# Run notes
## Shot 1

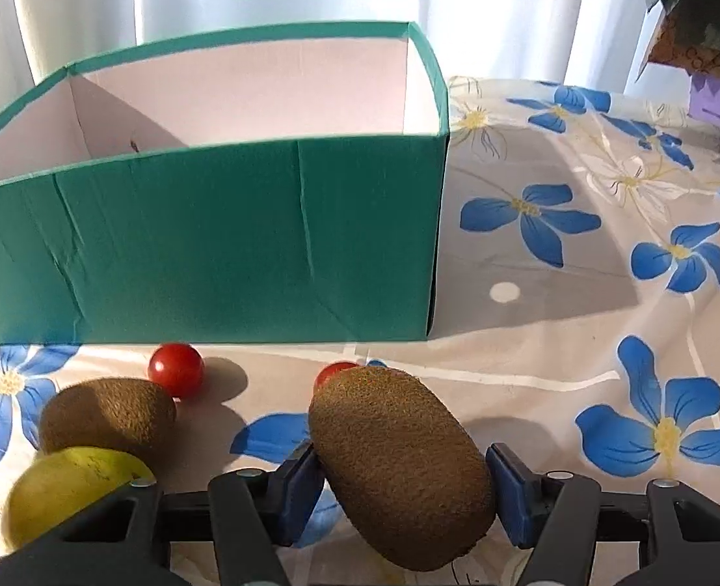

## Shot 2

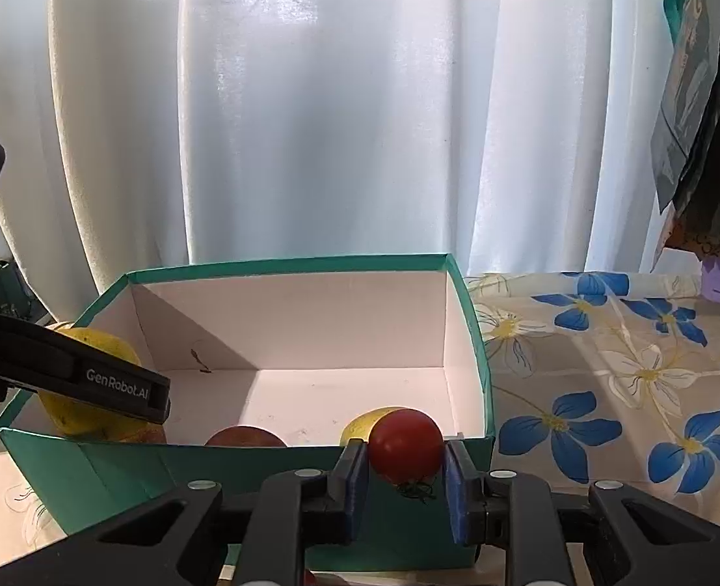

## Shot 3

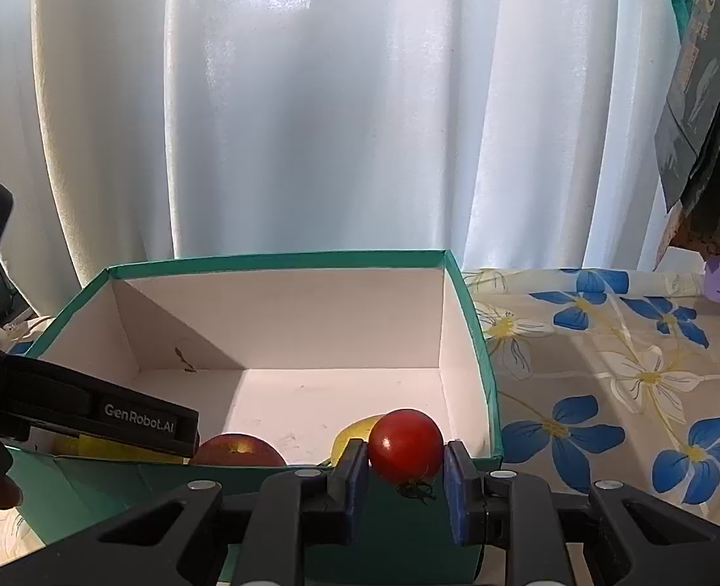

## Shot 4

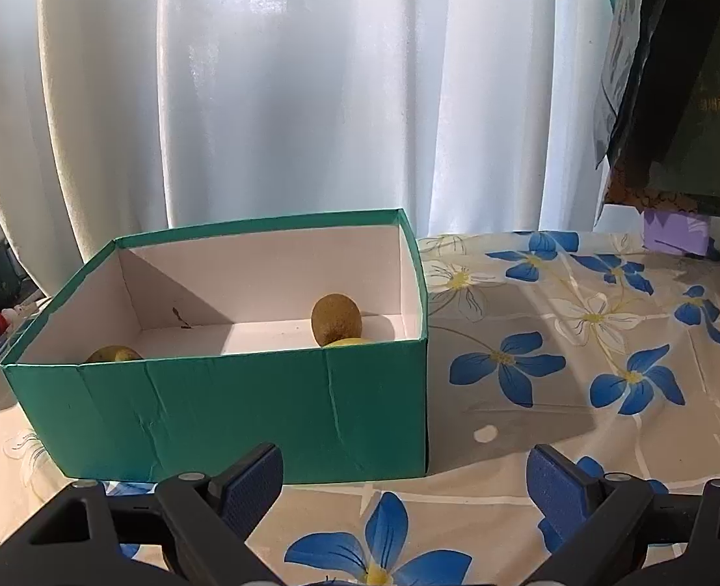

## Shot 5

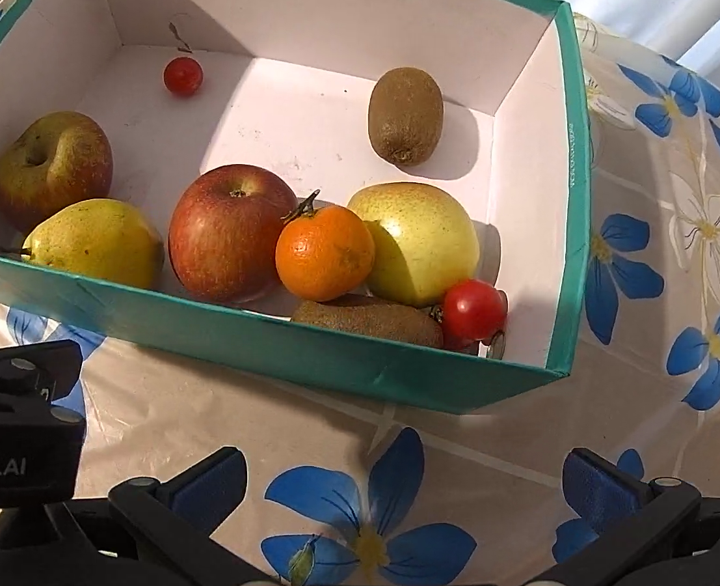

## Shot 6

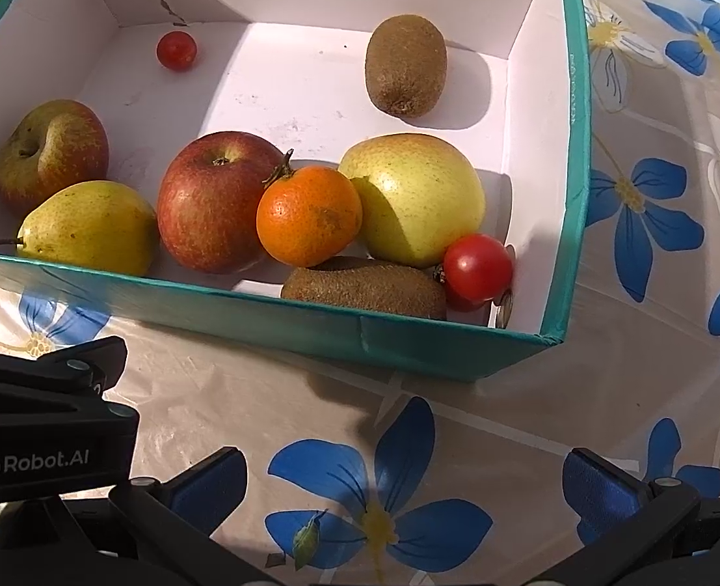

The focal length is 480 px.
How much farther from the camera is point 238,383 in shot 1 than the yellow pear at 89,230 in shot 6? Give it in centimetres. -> 3.7
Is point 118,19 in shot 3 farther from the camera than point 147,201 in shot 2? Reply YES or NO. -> NO
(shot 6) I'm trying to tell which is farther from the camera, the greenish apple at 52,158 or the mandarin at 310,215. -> greenish apple
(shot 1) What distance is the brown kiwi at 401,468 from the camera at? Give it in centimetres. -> 10.9
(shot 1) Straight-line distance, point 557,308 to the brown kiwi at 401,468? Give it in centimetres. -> 17.5
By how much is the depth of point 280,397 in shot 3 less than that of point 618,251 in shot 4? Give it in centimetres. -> 18.6
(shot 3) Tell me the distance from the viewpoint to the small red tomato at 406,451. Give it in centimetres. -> 13.1
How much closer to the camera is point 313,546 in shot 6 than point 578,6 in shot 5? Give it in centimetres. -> 18.1
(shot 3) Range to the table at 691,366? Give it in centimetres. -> 37.6
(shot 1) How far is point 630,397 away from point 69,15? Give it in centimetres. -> 61.2
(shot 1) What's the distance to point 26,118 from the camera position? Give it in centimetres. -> 27.7
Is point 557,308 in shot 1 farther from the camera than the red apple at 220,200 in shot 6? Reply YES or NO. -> YES
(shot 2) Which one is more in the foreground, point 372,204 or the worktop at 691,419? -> worktop at 691,419
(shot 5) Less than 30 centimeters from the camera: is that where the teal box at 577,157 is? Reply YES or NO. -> YES
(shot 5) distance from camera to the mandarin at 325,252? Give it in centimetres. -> 18.5
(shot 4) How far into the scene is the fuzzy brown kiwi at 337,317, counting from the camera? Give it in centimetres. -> 41.0
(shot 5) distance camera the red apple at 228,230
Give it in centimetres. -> 19.5
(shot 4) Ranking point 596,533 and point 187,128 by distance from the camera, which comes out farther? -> point 187,128
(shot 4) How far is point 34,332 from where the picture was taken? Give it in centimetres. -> 30.2
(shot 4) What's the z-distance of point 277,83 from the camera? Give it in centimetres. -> 52.9
